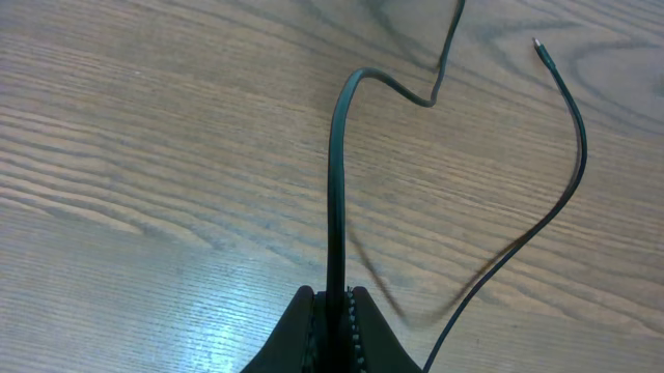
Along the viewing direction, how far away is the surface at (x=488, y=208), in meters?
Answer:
0.318
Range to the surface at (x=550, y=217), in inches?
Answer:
12.8
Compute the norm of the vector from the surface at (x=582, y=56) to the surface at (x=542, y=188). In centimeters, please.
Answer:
13.9
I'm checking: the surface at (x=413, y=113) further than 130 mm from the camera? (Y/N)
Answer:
Y
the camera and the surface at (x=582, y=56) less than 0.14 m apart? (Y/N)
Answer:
N
